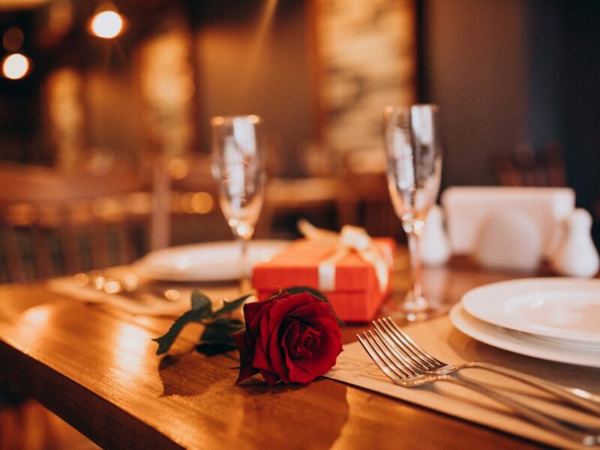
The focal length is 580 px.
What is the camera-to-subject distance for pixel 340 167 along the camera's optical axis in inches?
150

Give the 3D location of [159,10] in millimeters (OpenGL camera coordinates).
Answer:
(-1560, 2384, -6473)

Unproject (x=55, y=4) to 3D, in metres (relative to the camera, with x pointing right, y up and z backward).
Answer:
(-3.82, 3.44, -9.12)

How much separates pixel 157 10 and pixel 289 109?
92.2 inches

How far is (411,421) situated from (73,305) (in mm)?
641

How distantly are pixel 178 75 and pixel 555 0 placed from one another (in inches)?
160

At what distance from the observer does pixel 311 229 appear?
959 mm

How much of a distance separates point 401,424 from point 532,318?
27 centimetres

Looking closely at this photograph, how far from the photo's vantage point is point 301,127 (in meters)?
5.23

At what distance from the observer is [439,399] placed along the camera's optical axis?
47cm

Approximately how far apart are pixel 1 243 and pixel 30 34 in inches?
376

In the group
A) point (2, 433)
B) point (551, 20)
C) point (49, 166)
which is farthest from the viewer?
point (49, 166)

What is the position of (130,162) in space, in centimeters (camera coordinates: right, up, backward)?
(-229, 85, -788)

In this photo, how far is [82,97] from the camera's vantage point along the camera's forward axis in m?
9.14

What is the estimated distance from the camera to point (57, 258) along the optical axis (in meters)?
2.64

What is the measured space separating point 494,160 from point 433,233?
2.37 m

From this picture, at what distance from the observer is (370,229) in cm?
300

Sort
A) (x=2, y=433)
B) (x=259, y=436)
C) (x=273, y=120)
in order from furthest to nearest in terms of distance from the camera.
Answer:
1. (x=273, y=120)
2. (x=2, y=433)
3. (x=259, y=436)

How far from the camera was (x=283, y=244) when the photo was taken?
1.27 metres

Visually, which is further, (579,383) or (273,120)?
(273,120)

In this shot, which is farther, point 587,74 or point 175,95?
point 175,95

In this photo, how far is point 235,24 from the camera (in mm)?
5758

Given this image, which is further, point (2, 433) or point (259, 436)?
point (2, 433)
